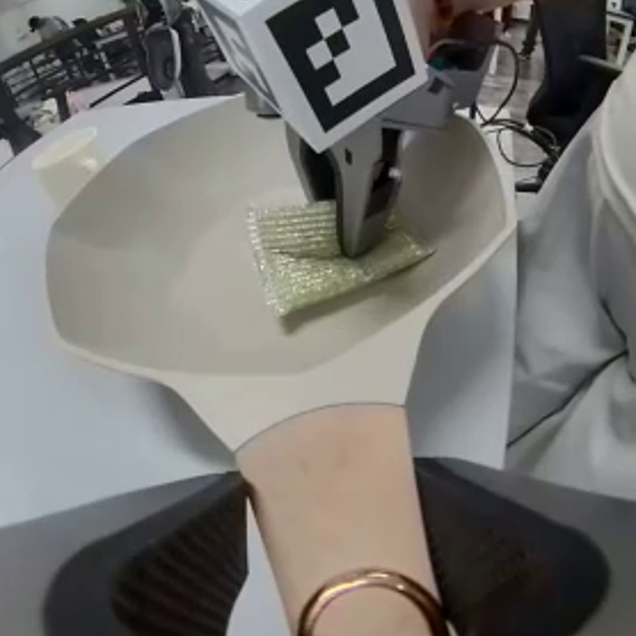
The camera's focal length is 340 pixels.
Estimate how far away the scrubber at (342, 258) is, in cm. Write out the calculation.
Real span ≈ 6.8 cm
Endpoints: (323, 203), (354, 291)
Span in pixels = √((354 - 323)² + (291 - 203)²) = 93 px
Depth = focal length · real span / span in pixels = 340 · 6.8 / 93 = 24.9 cm
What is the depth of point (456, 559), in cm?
8.4
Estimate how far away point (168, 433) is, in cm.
20.6
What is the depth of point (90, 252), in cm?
23.2
